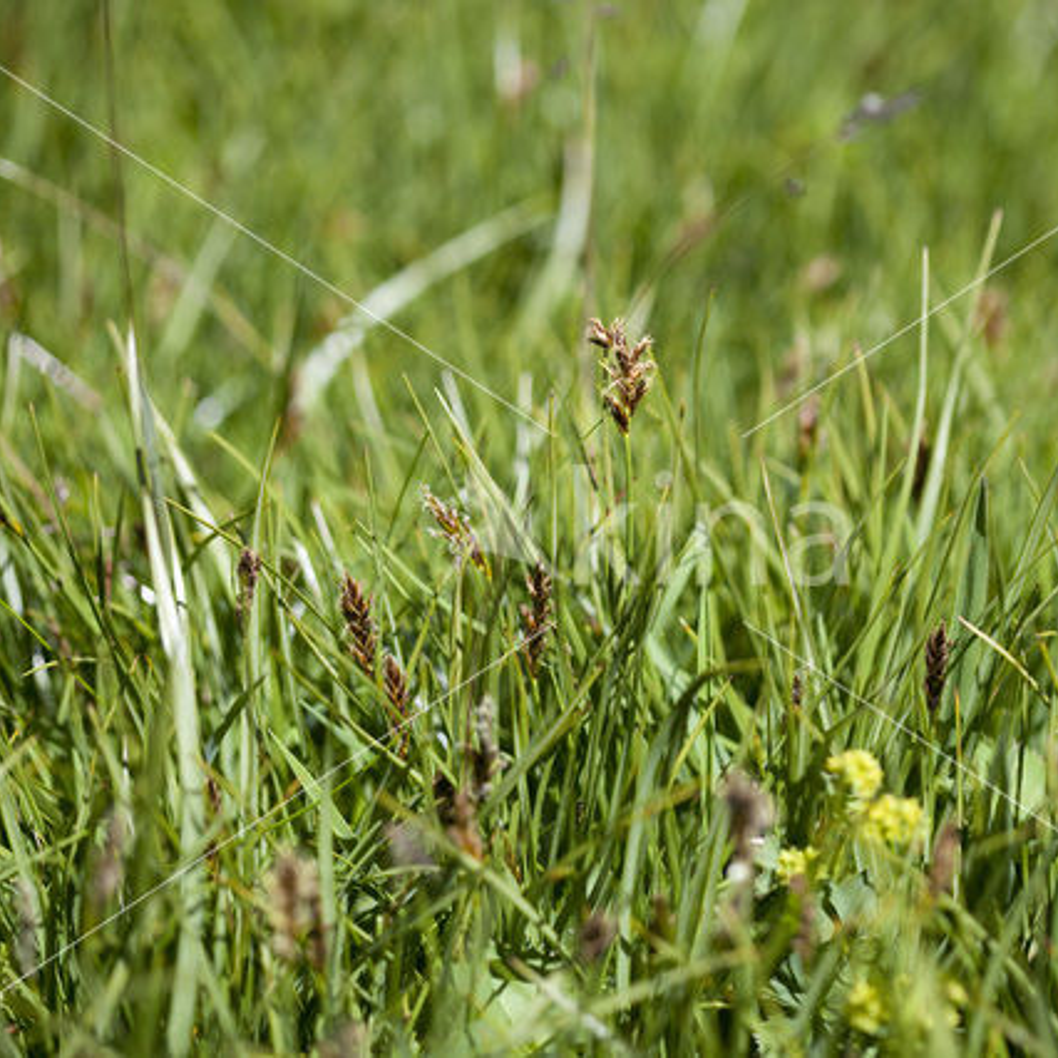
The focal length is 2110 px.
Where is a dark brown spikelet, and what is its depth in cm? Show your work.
Position in the image: (296, 910)
Edges: (289, 853), (301, 959)
Apparent size = sqrt((301 - 289)**2 + (959 - 853)**2) = 107 px
Real size ~ 1.7 cm
Distance = focal length * real size / apparent size = 2110 * 1.7 / 107 = 33.5 cm
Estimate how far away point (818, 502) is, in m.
0.490
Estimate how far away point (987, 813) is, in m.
0.403
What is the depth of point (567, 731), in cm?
40.5
